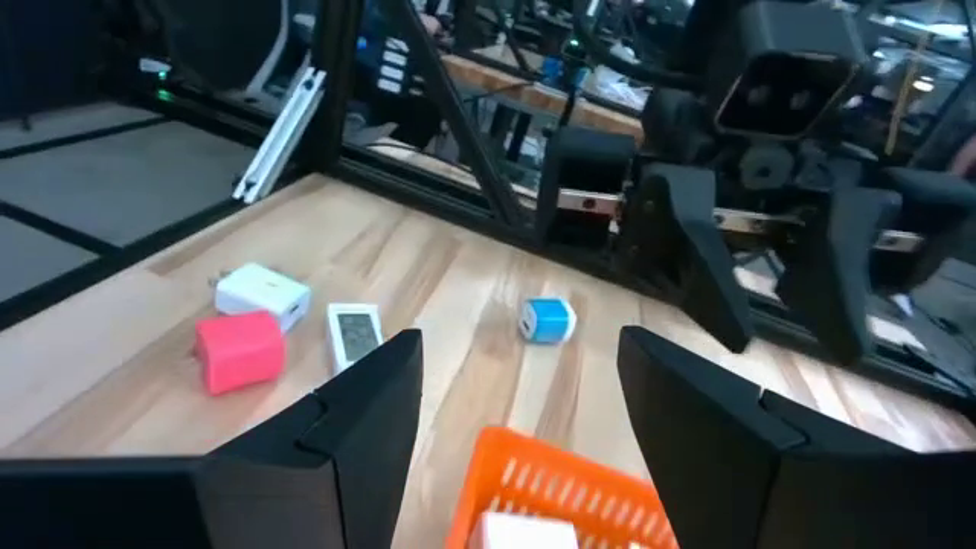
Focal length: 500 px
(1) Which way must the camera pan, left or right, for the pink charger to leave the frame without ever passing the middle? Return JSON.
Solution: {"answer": "right"}
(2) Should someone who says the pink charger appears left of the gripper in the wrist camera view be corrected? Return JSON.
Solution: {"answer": "no"}
